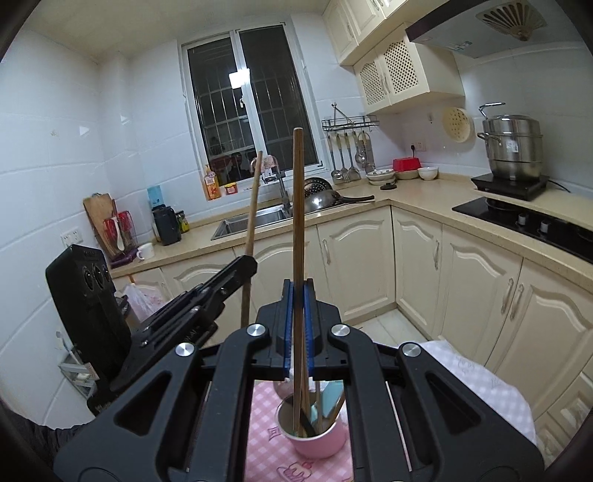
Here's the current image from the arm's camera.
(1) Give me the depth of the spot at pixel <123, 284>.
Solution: around 102.1 centimeters
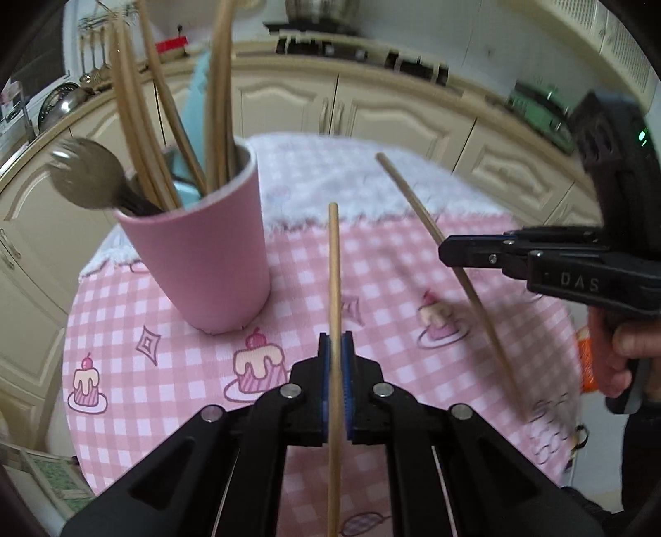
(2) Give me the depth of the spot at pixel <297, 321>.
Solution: around 18.4 centimeters
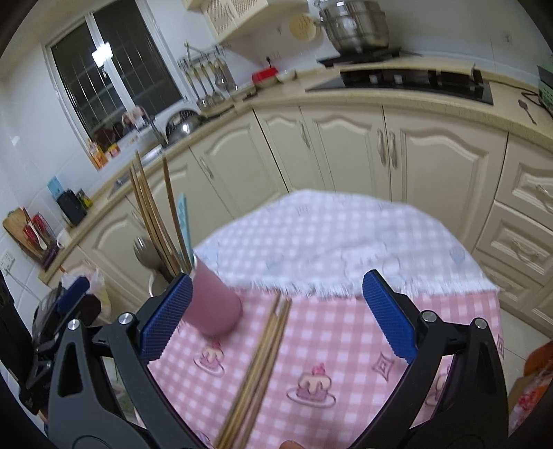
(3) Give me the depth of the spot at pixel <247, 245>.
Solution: around 37.8 centimeters
